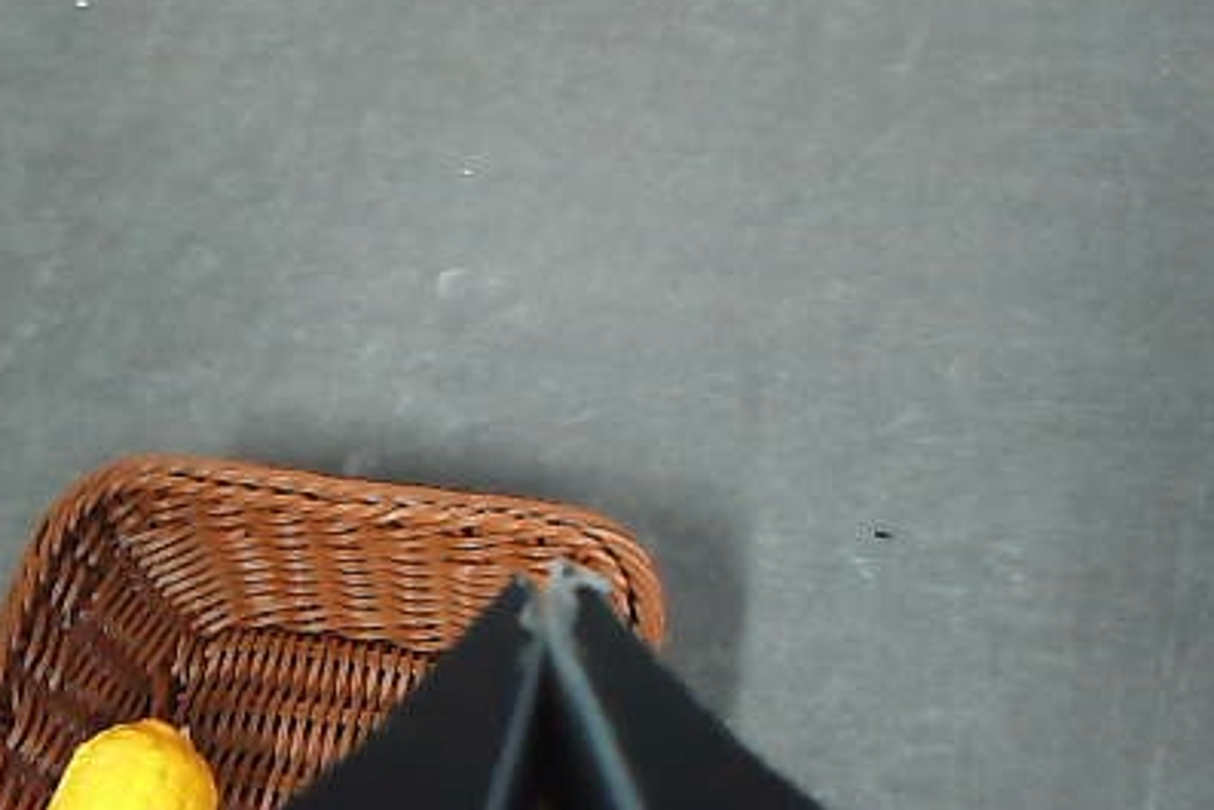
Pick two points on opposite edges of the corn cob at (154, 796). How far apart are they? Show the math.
Physical size ~ 4.5 cm
Edges: (53, 796), (218, 796)
Size in the image = 218 - 53 = 165 px
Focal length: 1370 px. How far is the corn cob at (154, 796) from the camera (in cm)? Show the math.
Depth = focal length * physical size / size in the image = 1370 * 4.5 / 165 = 37.4 cm
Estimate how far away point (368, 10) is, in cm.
62.2
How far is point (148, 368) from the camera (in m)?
0.53
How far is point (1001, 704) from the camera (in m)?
0.43
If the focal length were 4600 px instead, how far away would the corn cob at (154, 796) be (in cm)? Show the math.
Depth = focal length * physical size / size in the image = 4600 * 4.5 / 165 = 125.5 cm
